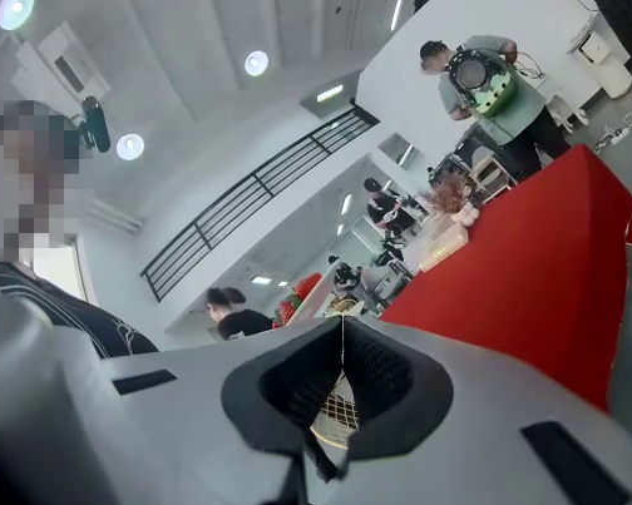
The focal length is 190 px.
I'm wondering how far pixel column 340, row 171 is from pixel column 183, row 227. Give it in metres. No need to be exact.
Estimated: 3.3 m.
Depth to pixel column 340, row 171, please. Give it in metres. No need to be exact.
About 3.4 m.
What depth would a depth sensor at the camera report for pixel column 183, row 227? Give it in metres. No need to be exact.
3.4 m from the camera.
What's the distance between pixel column 282, row 226 and pixel column 411, row 161? Give it in metres. No need to be exact.
Approximately 4.3 m.
Hey, which is nearer the camera, pixel column 411, row 161 or pixel column 282, row 226?
Pixel column 282, row 226 is in front.
Is pixel column 358, row 168 nearer to the camera than pixel column 507, row 345, or the other way round?
Pixel column 507, row 345 is the nearer one.
Depth reading at pixel column 182, row 226? Give it in metres. No need to be exact.
Close to 3.5 m.
Measure how far pixel column 358, row 168 and pixel column 507, row 345 are from each other. Give it in metres. No need to be exact.
I get 4.1 m.
